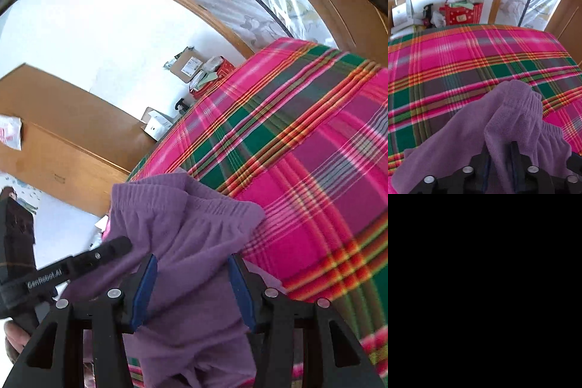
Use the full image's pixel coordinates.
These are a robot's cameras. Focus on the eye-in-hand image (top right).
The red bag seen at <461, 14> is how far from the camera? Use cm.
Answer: 81.8
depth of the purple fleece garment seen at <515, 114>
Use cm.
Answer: 12.3
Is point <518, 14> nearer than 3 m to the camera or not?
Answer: yes
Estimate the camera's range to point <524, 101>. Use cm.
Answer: 13.2
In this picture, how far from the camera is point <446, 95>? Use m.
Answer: 0.215
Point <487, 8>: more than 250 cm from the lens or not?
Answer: no
